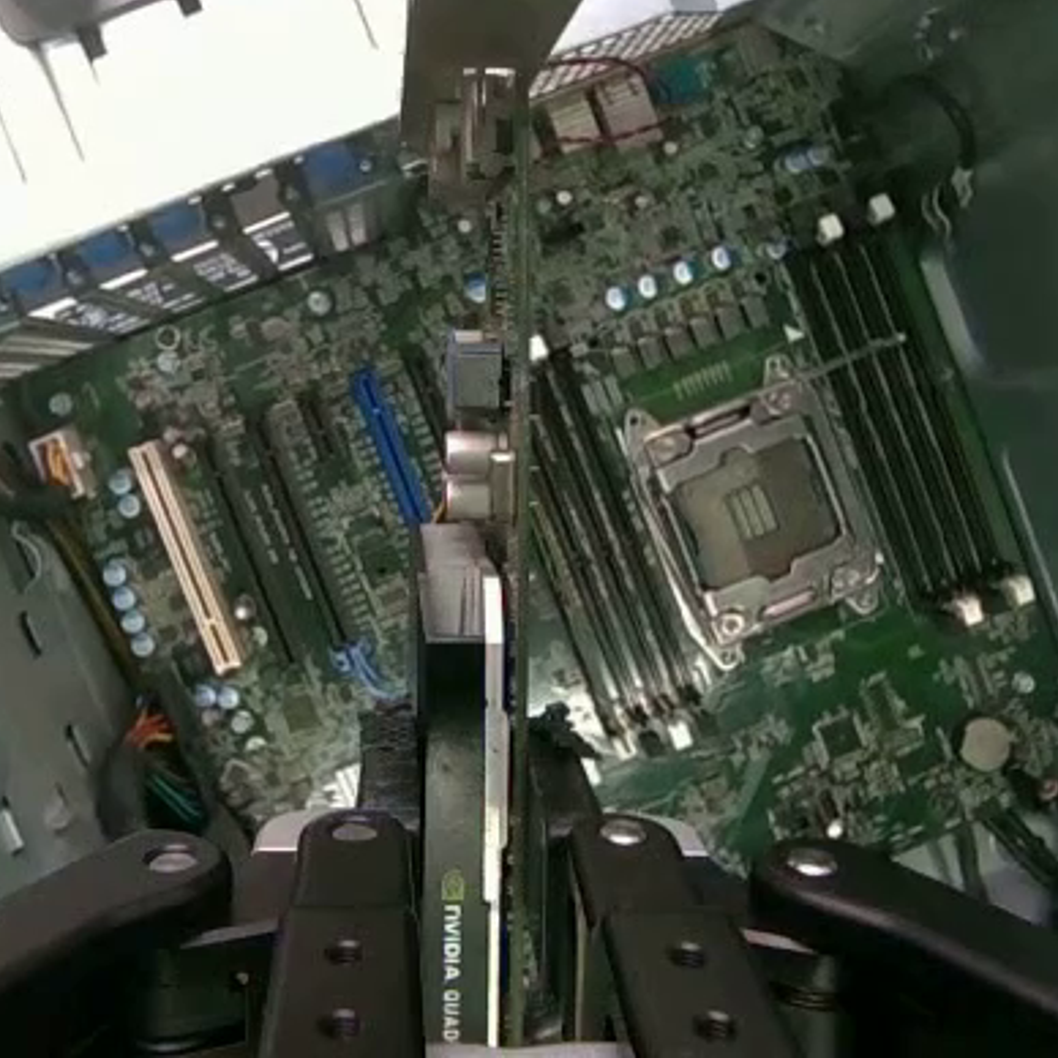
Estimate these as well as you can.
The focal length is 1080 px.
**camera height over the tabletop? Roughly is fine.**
0.41 m

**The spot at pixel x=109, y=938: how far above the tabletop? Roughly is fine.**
0.32 m

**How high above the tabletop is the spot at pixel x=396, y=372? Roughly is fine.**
0.02 m

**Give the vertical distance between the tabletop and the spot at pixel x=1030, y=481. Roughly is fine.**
0.03 m

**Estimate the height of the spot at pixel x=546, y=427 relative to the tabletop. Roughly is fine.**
0.02 m

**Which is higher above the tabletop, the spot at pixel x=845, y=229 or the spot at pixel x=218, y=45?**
the spot at pixel x=845, y=229

